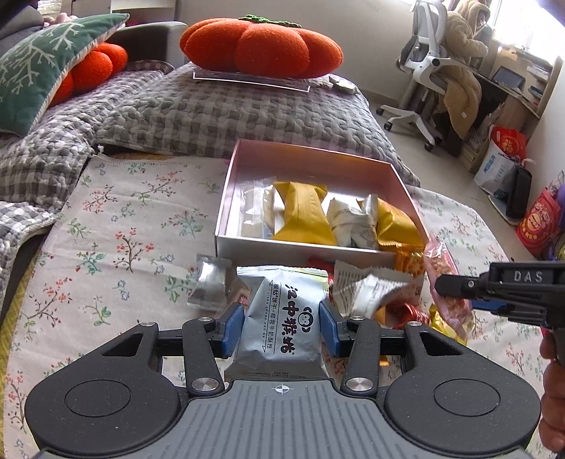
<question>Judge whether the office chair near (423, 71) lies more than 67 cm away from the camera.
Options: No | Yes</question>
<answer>Yes</answer>
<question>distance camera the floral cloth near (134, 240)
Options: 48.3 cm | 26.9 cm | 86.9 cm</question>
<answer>26.9 cm</answer>
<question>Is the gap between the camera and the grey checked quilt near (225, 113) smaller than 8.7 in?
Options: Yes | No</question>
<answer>No</answer>
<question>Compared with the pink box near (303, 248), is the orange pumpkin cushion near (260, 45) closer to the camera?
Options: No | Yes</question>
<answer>No</answer>
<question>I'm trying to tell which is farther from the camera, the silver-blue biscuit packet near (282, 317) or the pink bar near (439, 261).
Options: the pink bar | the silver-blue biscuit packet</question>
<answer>the pink bar</answer>
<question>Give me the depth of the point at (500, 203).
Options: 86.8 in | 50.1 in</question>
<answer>50.1 in</answer>
